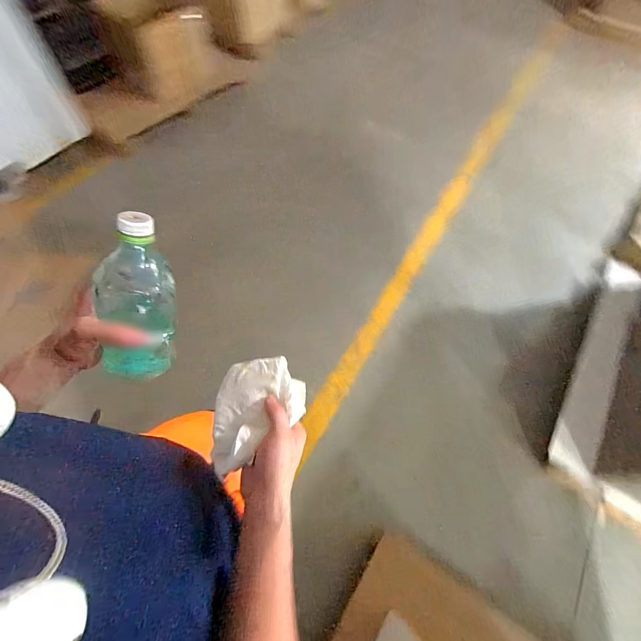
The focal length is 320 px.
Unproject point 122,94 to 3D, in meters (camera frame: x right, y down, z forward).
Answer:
(-0.983, -1.120, 1.596)

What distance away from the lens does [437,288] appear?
7.059 ft

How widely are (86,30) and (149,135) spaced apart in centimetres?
43.2

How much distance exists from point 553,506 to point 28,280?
2.600m

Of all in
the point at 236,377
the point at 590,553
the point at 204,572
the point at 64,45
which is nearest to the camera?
the point at 204,572

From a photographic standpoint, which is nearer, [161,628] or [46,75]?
[161,628]

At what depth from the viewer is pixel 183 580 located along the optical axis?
0.317 meters

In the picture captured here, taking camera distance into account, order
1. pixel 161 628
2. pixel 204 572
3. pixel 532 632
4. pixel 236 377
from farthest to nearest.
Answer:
pixel 532 632, pixel 236 377, pixel 204 572, pixel 161 628

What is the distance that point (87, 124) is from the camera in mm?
1597

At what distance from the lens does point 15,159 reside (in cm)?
158.9

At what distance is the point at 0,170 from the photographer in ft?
5.093

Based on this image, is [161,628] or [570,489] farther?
[570,489]

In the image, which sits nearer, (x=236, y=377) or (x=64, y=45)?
(x=236, y=377)

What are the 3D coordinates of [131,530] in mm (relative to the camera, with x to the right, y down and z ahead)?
(-188, 208, 320)

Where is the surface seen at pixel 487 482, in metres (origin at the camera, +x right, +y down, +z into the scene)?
(0.726, 0.706, 1.400)

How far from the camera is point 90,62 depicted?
161.6 cm

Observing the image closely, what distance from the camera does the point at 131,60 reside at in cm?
148.6

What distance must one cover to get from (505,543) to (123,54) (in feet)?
8.938

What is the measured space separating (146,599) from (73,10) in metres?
2.105

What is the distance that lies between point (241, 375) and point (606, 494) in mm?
1445

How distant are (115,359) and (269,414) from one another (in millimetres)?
191

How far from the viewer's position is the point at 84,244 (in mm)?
1675

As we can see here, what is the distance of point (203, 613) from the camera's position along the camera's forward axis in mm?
308
